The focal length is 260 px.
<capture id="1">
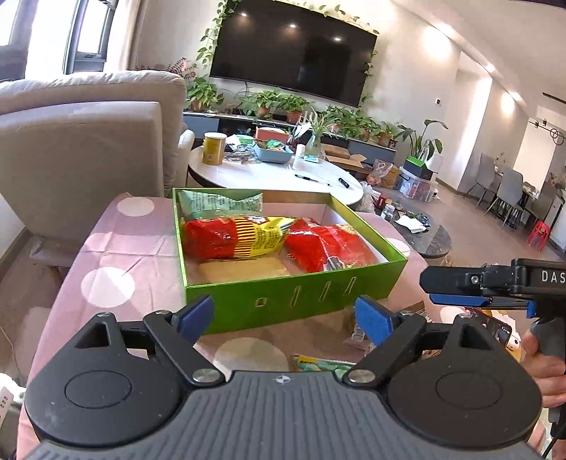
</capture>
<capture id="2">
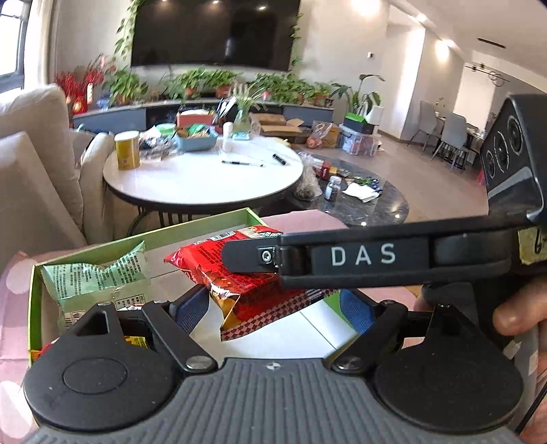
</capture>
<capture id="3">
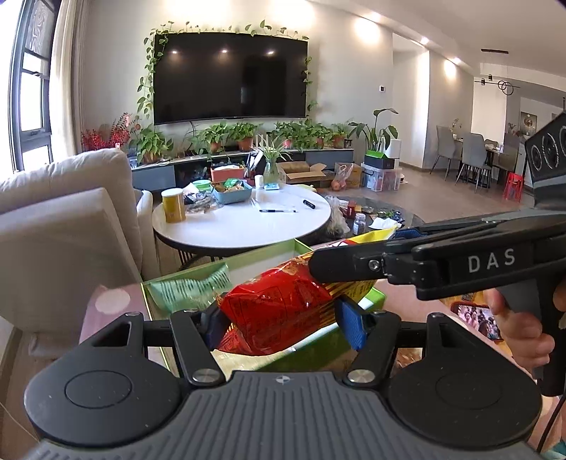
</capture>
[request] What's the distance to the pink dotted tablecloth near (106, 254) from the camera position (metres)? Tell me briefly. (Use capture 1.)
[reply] The camera is 0.301 meters from the pink dotted tablecloth near (106, 254).
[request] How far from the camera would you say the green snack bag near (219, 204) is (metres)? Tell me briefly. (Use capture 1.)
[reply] The depth is 0.362 meters.
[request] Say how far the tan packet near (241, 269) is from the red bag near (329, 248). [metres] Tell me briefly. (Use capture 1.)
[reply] About 0.111 meters.
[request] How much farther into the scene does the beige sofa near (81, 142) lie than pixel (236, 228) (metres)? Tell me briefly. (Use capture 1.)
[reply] Approximately 0.099 meters.
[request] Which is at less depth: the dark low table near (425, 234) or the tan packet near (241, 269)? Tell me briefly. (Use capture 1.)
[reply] Pretty sure it's the tan packet.
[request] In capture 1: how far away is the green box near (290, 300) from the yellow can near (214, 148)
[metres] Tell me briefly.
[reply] Around 0.833 meters.
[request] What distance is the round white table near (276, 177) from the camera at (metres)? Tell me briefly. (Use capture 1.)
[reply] I'd say 0.985 meters.
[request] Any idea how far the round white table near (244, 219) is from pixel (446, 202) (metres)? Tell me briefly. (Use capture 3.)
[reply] Roughly 2.772 meters in a straight line.
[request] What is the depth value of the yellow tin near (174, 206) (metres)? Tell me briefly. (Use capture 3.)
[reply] The yellow tin near (174, 206) sits about 0.936 meters away.
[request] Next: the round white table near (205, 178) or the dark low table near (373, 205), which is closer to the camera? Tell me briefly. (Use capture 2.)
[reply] The round white table, I think.
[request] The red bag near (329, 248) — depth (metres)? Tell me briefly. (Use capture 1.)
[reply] Roughly 0.326 meters from the viewpoint.
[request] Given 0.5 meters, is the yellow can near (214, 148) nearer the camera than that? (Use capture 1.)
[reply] No.
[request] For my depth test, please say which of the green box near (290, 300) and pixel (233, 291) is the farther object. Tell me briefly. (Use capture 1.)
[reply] Probably the green box near (290, 300).
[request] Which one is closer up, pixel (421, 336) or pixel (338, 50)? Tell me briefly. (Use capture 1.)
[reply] Pixel (421, 336).
